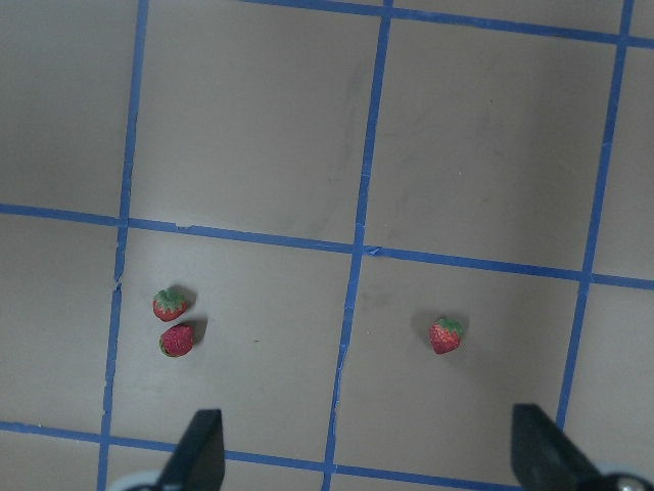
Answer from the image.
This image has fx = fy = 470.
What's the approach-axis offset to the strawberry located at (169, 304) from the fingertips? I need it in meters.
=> It's 0.305m.
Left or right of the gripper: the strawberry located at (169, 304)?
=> The answer is left.
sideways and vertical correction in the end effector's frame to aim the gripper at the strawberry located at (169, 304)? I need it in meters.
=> Move the gripper 0.173m to the left and 0.031m down.
